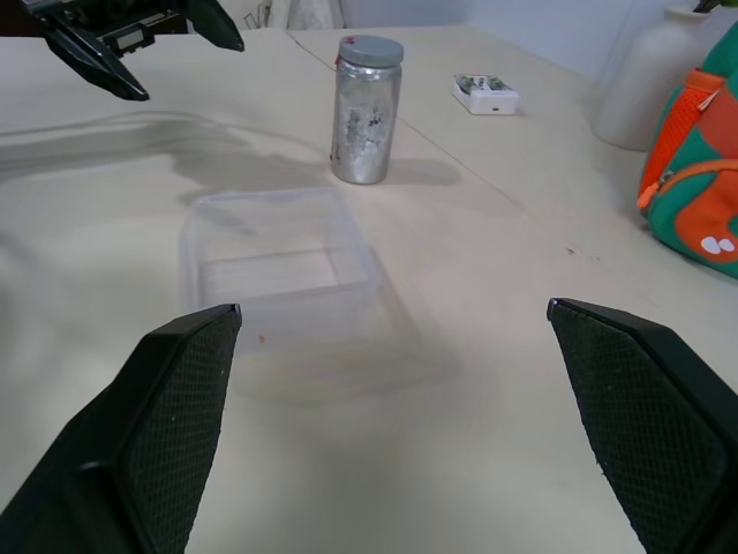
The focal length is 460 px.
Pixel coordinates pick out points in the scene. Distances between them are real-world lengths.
The Euclidean distance from pixel column 578, row 125 to pixel column 393, row 204 measures 0.33 m.
Along the camera's viewing axis, pixel column 626, row 428 is 0.07 m out.
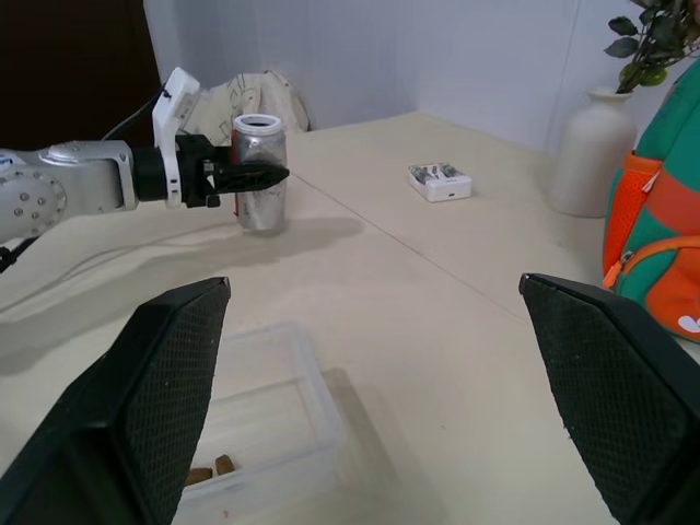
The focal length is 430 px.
The Euclidean distance from pixel column 386, row 395 to pixel column 443, row 281 measures 0.15 m.
Along the camera's viewing axis, pixel column 396, row 424 is 0.28 m out.
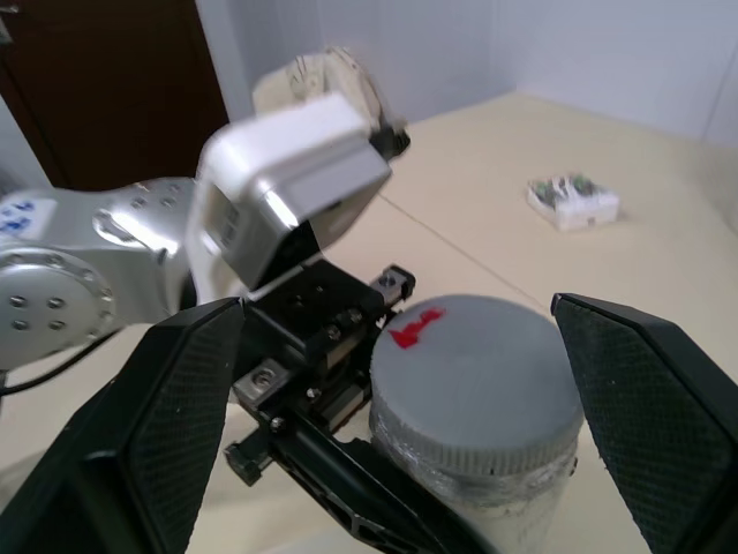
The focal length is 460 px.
The Euclidean distance from pixel column 573, row 309 to pixel column 318, row 194 measures 0.06 m.
Along the camera's viewing axis, pixel column 541, row 382 is 0.10 m out.
